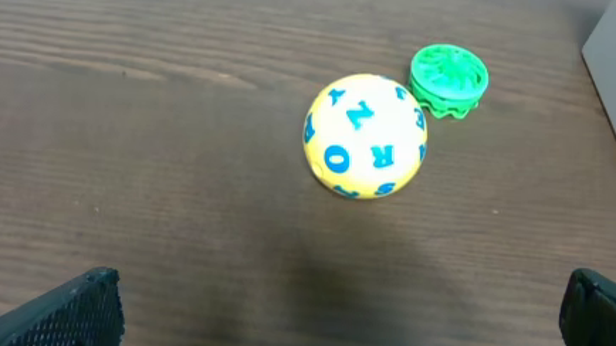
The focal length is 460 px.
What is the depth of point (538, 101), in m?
0.33
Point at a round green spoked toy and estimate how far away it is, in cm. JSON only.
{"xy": [450, 78], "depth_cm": 30.3}
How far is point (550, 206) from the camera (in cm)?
26.9
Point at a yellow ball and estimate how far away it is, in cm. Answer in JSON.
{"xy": [365, 125], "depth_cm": 21.7}
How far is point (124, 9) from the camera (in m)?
0.35
